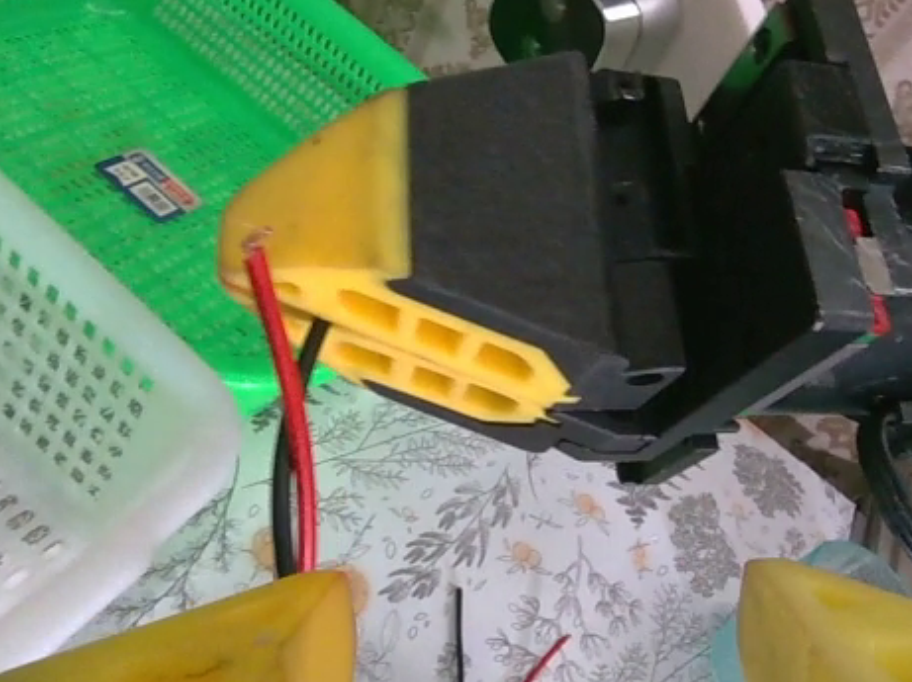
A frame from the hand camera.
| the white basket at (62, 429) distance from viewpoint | 31.6 cm. |
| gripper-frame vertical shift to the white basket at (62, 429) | Down 10.7 cm. |
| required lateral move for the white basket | Left. |
